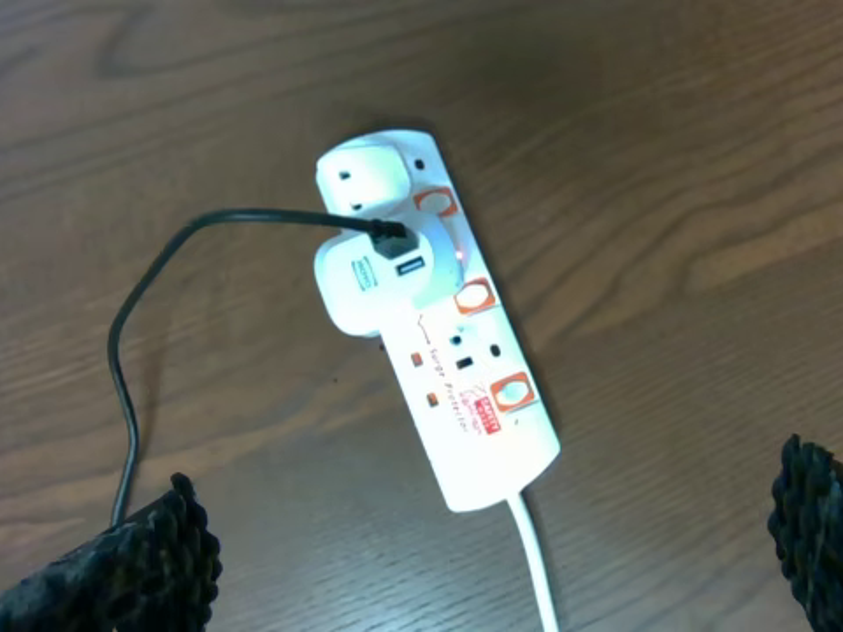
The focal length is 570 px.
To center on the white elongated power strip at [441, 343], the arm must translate left.
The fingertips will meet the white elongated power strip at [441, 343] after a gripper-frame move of 1.7 cm to the left, 6.7 cm down and 19.4 cm forward.
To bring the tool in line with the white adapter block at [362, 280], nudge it left.
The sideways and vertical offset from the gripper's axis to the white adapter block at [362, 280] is 5.4 cm to the left and 2.7 cm down.
